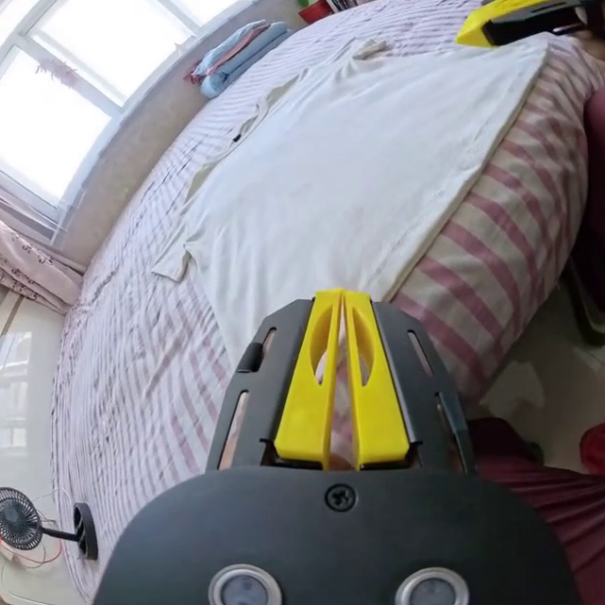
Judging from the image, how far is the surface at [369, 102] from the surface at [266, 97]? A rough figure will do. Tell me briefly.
Close to 0.46m.
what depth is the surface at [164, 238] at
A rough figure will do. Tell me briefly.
Maybe 0.75m.
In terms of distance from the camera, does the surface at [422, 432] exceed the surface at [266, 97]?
nope
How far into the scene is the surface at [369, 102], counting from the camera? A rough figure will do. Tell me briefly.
Close to 0.36m.
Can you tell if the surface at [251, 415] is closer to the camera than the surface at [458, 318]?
yep
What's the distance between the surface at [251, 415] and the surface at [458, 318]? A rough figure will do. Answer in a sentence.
The distance is about 0.20m.
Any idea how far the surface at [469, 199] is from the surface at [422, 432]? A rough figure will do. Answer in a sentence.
It's about 0.22m.
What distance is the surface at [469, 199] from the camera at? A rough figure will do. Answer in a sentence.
The depth is 0.20m.
